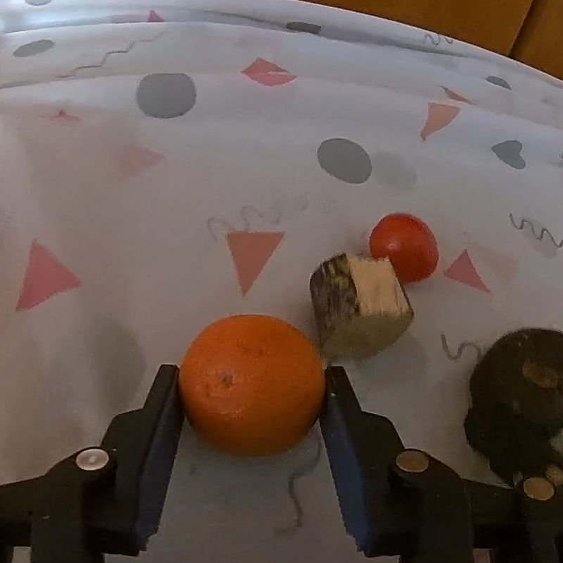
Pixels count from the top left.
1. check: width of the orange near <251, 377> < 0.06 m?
Yes
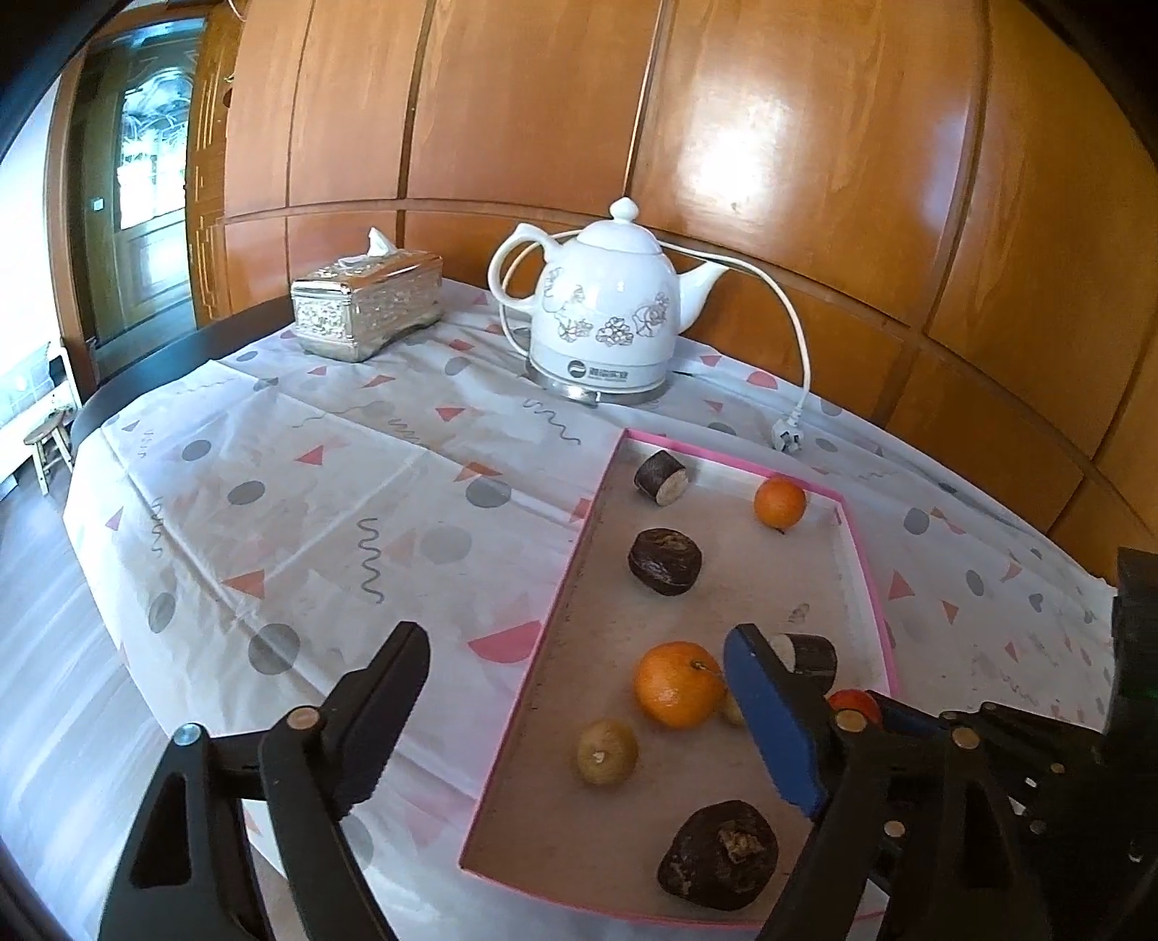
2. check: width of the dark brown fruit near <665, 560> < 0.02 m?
No
